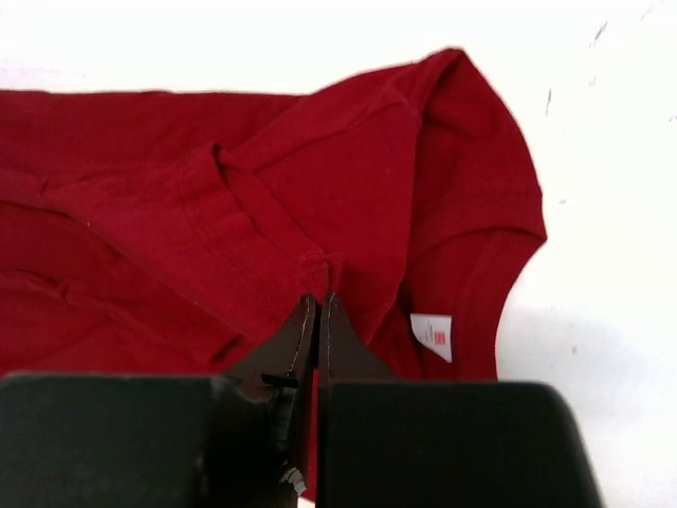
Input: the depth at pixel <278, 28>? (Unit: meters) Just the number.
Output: 0.253
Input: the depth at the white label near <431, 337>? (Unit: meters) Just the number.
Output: 0.235
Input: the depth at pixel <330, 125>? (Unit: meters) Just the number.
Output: 0.236
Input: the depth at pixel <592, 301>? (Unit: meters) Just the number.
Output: 0.225
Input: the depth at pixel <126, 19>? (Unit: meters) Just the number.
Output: 0.271
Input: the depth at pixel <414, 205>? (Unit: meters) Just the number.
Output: 0.240
